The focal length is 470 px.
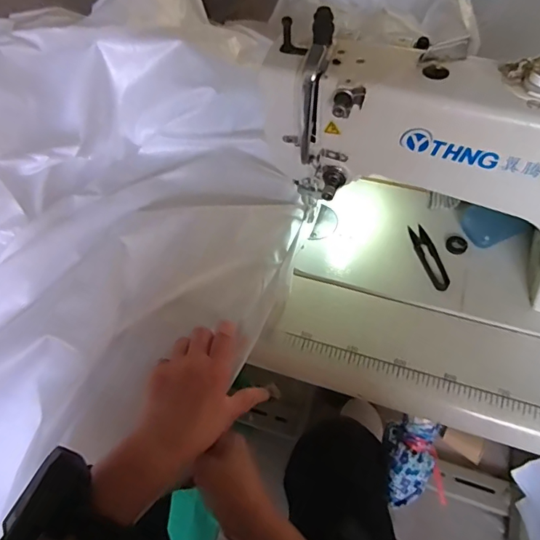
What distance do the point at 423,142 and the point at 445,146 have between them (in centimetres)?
1.9

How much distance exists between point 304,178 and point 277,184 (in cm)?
10.7

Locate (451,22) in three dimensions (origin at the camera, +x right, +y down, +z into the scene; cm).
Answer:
(67.1, -91.2, 174.9)

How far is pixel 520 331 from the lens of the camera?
493mm

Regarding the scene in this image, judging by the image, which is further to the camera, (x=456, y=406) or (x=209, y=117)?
(x=209, y=117)

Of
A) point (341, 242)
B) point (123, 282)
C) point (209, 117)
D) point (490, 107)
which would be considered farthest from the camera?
point (209, 117)

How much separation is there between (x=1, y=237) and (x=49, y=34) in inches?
9.99

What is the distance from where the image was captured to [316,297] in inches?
21.12

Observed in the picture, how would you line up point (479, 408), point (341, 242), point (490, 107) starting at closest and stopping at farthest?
point (490, 107) → point (479, 408) → point (341, 242)

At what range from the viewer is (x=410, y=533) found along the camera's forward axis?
107.4 cm

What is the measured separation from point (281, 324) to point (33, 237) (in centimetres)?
31.2

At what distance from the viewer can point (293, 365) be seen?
0.511 m

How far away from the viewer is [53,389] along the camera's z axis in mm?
516

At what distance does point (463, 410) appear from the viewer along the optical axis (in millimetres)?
473

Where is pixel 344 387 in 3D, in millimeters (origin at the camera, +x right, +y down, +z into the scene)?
(79, 125, 500)

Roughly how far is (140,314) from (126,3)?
1.519 ft

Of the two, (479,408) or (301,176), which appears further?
(301,176)

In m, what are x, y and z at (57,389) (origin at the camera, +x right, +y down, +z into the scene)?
(-0.231, 0.130, 0.514)

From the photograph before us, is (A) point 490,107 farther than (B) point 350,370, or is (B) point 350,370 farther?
(B) point 350,370

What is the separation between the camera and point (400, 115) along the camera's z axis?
1.328ft

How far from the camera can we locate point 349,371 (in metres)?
0.499

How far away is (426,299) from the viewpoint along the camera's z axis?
0.540 m
